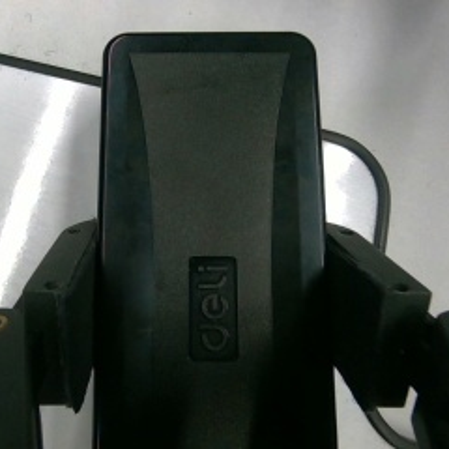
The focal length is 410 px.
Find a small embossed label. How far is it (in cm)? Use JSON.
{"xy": [212, 270], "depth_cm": 7.7}
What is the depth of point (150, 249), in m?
0.078
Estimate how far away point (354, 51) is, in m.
0.134
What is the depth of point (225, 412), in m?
0.073
